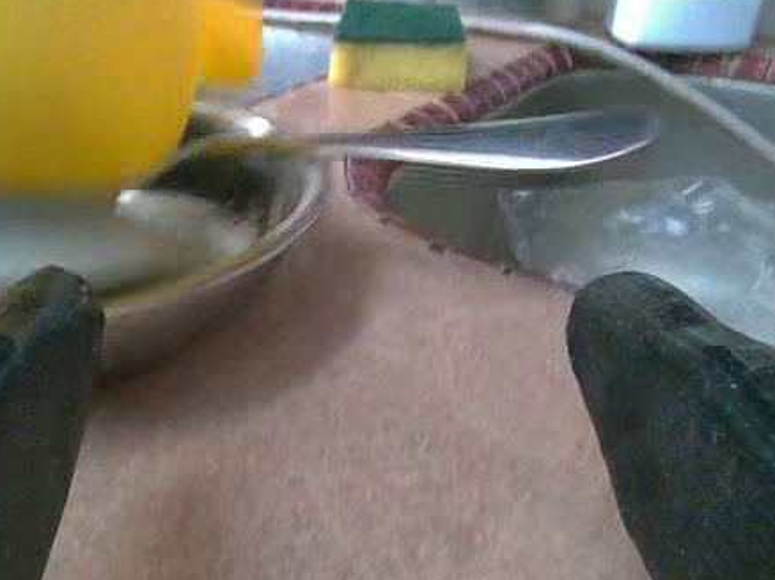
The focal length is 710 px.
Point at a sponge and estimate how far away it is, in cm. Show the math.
Position in the image: (394, 45)
Endpoints: (335, 40), (464, 52)
Apparent size = √((464 − 335)² + (52 − 40)²) = 130 px
True size ≈ 6.4 cm
Distance = focal length × true size ÷ apparent size = 710 × 6.4 ÷ 130 = 35.0 cm
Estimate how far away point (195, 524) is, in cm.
12.0
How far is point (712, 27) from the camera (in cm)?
41.9
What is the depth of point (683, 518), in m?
0.073
